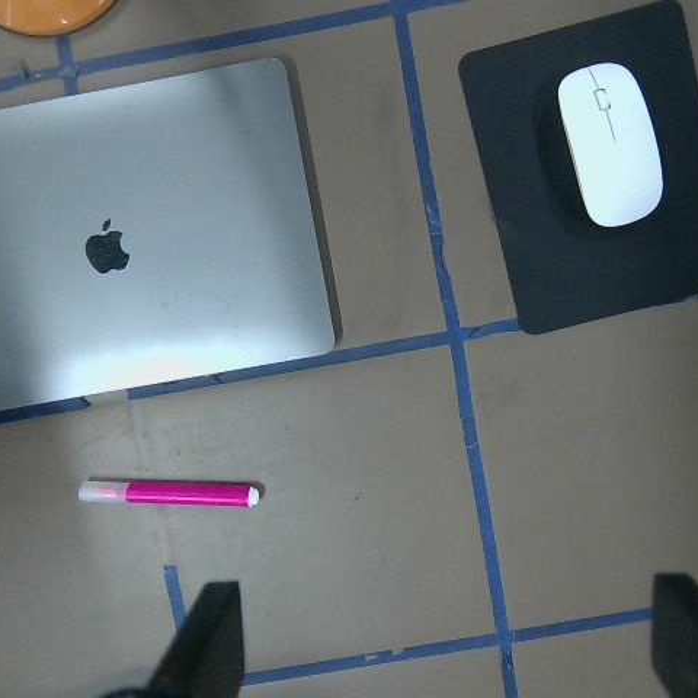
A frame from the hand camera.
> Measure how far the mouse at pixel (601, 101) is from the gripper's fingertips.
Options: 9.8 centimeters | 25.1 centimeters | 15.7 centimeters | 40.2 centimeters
40.2 centimeters
